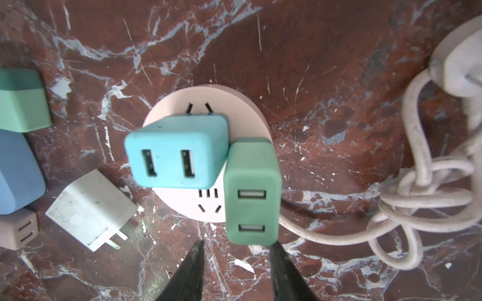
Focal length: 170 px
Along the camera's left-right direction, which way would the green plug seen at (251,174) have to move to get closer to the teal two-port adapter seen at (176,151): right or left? left
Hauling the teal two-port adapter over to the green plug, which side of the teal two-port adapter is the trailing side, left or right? left
